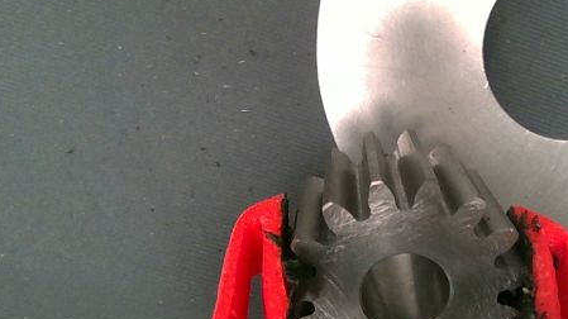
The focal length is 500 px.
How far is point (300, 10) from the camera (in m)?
0.134
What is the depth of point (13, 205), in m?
0.140
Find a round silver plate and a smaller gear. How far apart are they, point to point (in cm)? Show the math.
Round silver plate: pixel (428, 31), depth ≈ 13.1 cm
Smaller gear: pixel (401, 289), depth ≈ 8.4 cm
Difference across the image ≈ 5.2 cm
Depth difference = 13.1 − 8.4 = 4.7 cm
Total distance = √(difference across the image² + depth difference²) = √(5.2² + 4.7²) = 7.0 cm
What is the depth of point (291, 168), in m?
0.141
